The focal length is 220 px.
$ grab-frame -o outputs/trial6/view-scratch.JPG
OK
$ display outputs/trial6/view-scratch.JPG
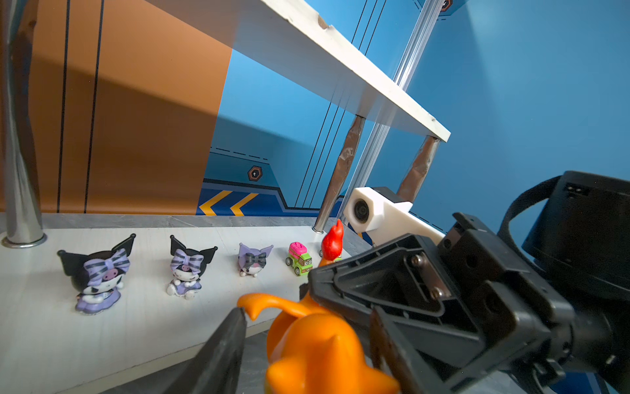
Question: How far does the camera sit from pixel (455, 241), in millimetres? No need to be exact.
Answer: Around 131 millimeters.

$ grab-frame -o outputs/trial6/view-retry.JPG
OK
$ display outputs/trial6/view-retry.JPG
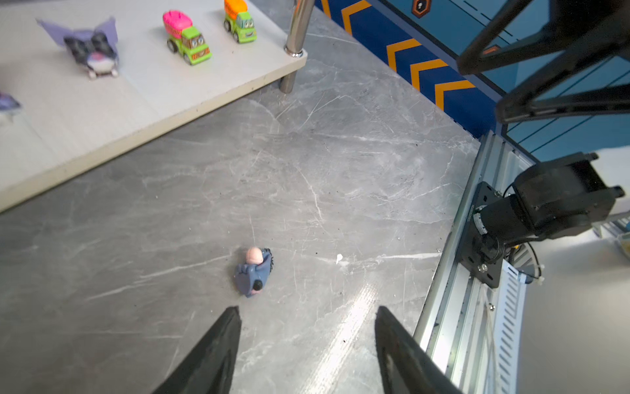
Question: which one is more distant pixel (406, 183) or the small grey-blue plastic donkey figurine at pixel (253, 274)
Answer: Pixel (406, 183).

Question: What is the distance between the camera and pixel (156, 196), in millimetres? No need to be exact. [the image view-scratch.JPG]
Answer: Around 499 millimeters.

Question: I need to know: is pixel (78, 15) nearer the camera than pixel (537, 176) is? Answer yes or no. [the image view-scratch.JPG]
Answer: Yes.

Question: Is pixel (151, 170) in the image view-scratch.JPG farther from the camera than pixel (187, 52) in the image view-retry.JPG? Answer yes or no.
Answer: Yes.

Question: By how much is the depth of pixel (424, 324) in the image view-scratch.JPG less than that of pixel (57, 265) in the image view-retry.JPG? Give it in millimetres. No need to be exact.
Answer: 99 millimeters.

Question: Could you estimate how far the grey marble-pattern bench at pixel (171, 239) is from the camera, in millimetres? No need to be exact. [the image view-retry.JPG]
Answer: Around 236 millimeters.

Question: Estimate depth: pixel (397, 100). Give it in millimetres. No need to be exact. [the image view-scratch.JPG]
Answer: Around 242 millimeters.

